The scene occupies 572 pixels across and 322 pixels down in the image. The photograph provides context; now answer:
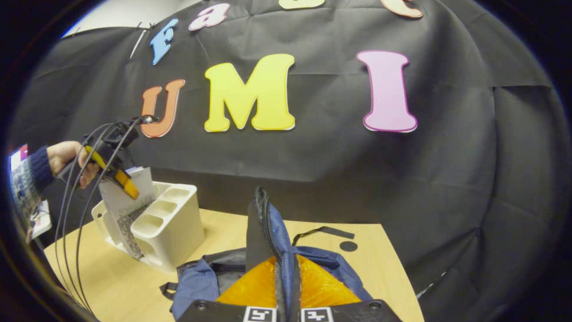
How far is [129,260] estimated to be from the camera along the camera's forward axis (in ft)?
1.167

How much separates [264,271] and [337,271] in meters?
0.332

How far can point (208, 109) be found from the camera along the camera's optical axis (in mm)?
690

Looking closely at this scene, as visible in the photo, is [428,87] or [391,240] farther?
[391,240]

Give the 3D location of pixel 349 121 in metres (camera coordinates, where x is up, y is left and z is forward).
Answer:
(0.137, -0.185, 0.540)

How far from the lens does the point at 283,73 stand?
0.596 meters

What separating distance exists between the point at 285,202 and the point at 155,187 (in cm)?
44.8

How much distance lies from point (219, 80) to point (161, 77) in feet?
1.303

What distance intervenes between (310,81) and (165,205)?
59.7 centimetres

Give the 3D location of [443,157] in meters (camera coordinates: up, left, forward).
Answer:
(0.038, -0.493, 0.463)

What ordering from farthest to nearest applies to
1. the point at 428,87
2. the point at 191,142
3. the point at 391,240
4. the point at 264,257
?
1. the point at 191,142
2. the point at 391,240
3. the point at 428,87
4. the point at 264,257

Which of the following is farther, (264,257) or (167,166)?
(167,166)

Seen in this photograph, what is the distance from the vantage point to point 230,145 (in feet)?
2.205

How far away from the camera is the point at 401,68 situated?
450mm

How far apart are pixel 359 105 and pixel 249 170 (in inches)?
16.88

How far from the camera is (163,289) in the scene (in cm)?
27.9

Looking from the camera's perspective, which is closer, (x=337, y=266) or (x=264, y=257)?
(x=264, y=257)

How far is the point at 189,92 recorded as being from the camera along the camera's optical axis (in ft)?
2.331

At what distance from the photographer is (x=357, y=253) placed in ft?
1.523

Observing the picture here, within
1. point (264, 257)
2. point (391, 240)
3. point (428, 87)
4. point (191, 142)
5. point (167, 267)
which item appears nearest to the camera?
point (264, 257)

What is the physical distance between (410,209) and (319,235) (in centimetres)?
32.4

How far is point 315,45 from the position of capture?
1.830ft

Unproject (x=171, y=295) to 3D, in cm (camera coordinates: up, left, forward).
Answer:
(-32.3, 25.9, 26.7)
